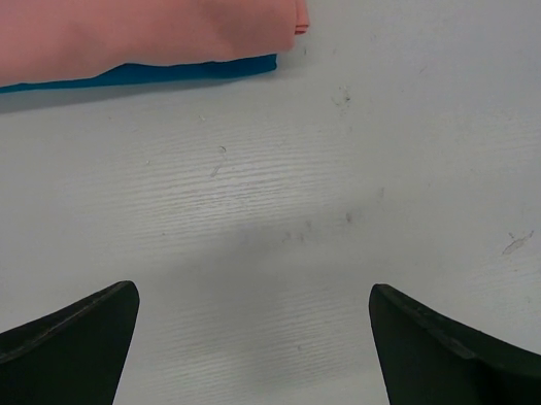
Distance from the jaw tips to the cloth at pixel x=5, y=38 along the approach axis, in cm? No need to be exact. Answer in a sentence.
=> Counting only the direction the gripper points, the cloth at pixel x=5, y=38 is ahead of the jaw tips by 14 cm.
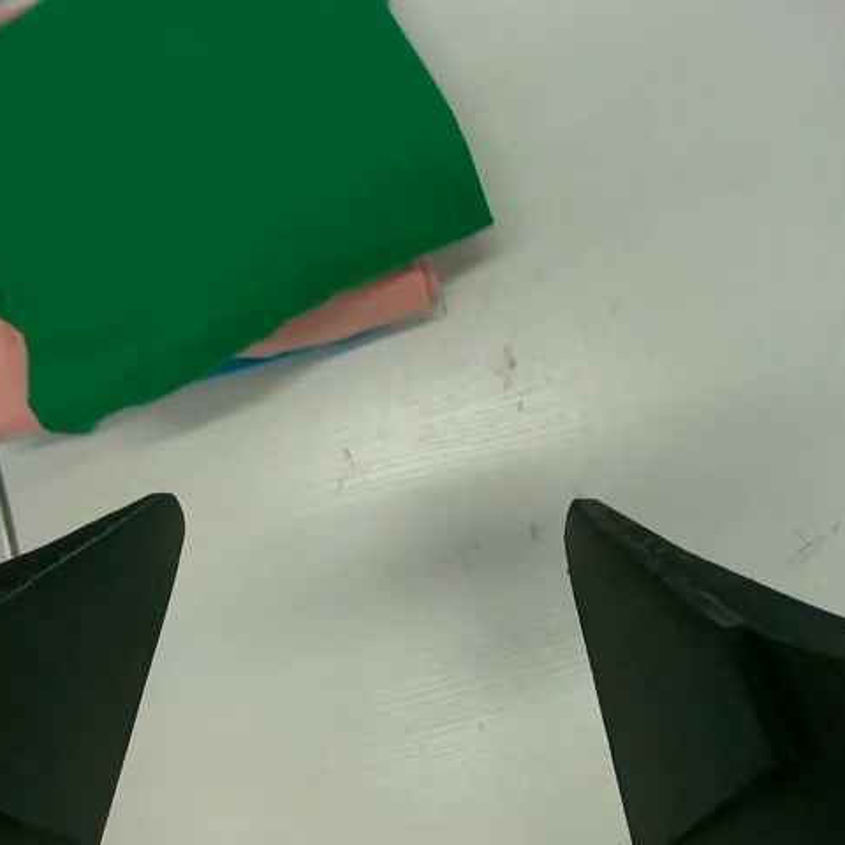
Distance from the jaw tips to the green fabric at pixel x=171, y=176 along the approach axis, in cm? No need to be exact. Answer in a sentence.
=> Counting only the direction the gripper points, the green fabric at pixel x=171, y=176 is ahead of the jaw tips by 20 cm.
